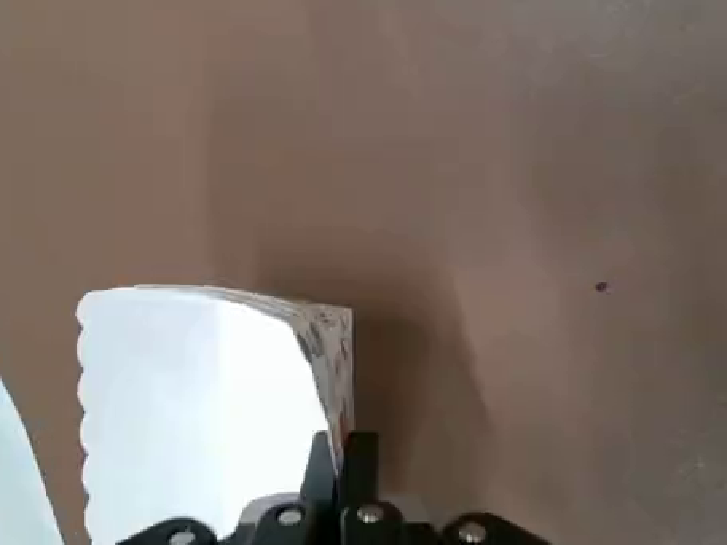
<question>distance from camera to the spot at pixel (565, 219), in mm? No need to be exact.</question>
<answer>165 mm</answer>
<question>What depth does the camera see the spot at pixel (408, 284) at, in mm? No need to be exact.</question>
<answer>194 mm</answer>
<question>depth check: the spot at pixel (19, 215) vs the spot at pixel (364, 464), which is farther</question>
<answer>the spot at pixel (19, 215)</answer>
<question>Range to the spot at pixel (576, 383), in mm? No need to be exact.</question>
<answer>176 mm</answer>
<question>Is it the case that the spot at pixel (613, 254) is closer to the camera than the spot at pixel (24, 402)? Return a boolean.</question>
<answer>true</answer>
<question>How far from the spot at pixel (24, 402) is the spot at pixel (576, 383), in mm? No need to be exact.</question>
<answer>277 mm</answer>
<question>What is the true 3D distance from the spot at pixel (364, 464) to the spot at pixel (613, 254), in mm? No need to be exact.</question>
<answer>85 mm</answer>
